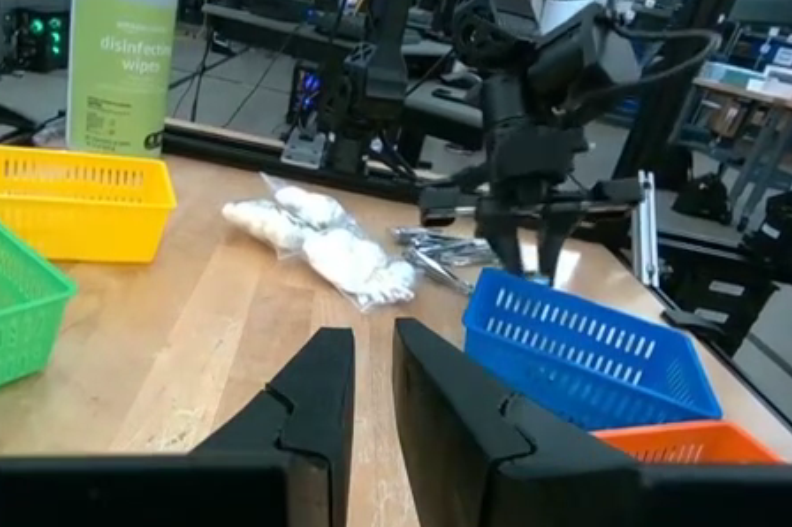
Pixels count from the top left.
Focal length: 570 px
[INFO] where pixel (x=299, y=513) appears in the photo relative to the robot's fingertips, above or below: Below.
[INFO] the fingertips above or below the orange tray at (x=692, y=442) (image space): Above.
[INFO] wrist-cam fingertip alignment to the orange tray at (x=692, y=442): Right: 0.20 meters, then down: 0.16 meters.
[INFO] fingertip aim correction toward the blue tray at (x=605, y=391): Right: 0.16 meters, then down: 0.15 meters.
